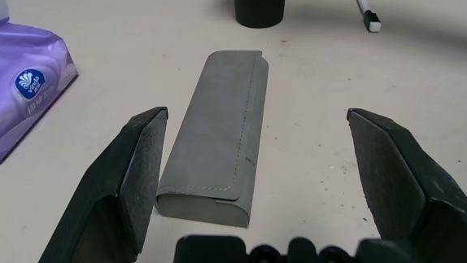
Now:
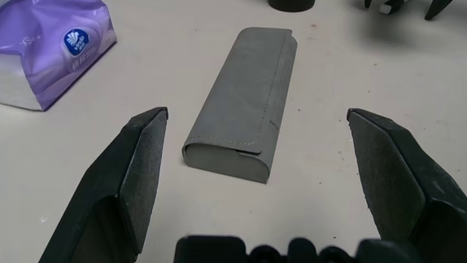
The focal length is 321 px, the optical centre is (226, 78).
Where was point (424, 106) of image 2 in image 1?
[402, 121]
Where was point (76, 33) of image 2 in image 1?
[29, 74]
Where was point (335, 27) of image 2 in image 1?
[306, 41]
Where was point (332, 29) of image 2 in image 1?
[303, 44]
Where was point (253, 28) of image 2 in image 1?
[221, 52]
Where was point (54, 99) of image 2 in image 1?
[9, 150]
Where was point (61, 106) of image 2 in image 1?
[17, 156]
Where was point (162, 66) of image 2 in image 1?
[128, 99]
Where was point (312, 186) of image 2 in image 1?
[296, 226]
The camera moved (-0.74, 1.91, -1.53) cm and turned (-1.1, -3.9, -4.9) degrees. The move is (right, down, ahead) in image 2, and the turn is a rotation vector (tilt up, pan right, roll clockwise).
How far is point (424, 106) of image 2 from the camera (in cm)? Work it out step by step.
In image 1: (402, 121)
Lens distortion: small
Without the rotation = (402, 121) rotated by (1.1, 3.9, 4.9) degrees = (427, 133)
Disparity in y = 133 − 106 = 27 px
Pixels from centre = 133 − 78 = 55 px
Depth = (focal length × move down − pixels from centre × move ahead) / disparity = (321 × 1.91 − 55 × (-1.53)) / 27 = (613.11 − (-84.15)) / 27 = 697.26 / 27 = 25.8 cm
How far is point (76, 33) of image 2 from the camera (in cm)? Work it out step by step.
In image 1: (29, 74)
Lens distortion: small
Without the rotation = (29, 74) rotated by (1.1, 3.9, 4.9) degrees = (59, 53)
Disparity in y = 53 − 33 = 20 px
Pixels from centre = 53 − 78 = -25 px
Depth = (focal length × move down − pixels from centre × move ahead) / disparity = (321 × 1.91 − (-25) × (-1.53)) / 20 = (613.11 − 38.25) / 20 = 574.86 / 20 = 28.7 cm
